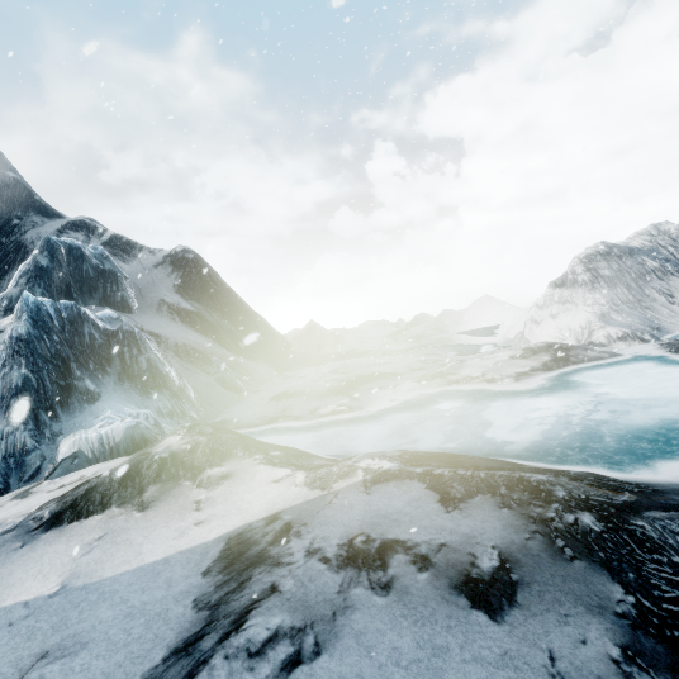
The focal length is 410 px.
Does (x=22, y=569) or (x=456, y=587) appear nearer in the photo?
(x=456, y=587)

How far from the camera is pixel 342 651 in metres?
3.28

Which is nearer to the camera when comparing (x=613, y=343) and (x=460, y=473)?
(x=460, y=473)

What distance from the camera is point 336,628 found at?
3490 millimetres

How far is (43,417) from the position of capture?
1241 centimetres

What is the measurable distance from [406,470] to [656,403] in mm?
8088

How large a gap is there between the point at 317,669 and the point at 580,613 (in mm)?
2053

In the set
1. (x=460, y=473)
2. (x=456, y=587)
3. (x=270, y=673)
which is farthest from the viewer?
(x=460, y=473)

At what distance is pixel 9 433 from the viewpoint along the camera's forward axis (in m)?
11.7

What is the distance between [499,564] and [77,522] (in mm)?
6693

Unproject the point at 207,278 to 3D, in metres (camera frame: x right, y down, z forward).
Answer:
(-9.37, -4.42, 29.04)

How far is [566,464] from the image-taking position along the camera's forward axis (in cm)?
732

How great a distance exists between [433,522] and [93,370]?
14.2 meters

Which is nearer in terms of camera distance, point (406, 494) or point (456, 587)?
point (456, 587)

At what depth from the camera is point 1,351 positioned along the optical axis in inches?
549

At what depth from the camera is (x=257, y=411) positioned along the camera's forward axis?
52.8ft

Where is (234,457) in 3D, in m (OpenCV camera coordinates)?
(-2.00, 2.27, 8.03)

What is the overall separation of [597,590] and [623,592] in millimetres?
202

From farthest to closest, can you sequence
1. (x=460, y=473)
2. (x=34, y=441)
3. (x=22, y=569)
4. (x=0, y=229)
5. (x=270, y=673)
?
(x=0, y=229) > (x=34, y=441) > (x=22, y=569) > (x=460, y=473) > (x=270, y=673)

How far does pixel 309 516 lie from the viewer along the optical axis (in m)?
5.26

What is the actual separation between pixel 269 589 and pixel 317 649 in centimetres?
95

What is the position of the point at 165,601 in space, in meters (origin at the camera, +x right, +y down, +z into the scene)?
(-1.88, 2.83, 4.64)

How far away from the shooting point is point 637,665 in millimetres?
2761
